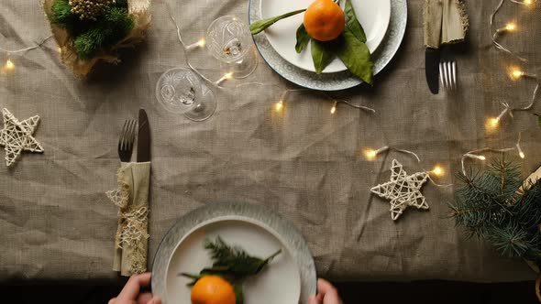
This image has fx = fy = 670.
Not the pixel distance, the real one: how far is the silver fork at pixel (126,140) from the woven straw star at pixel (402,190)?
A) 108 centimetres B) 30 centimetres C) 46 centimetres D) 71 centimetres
C)
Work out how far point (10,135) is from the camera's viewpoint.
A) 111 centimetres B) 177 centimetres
A)
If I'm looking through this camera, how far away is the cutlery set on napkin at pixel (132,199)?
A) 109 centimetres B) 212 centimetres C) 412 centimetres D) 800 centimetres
A)
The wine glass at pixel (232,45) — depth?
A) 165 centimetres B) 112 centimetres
B)
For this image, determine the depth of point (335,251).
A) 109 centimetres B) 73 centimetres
A)
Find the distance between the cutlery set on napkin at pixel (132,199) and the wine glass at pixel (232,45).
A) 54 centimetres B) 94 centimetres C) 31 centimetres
C)
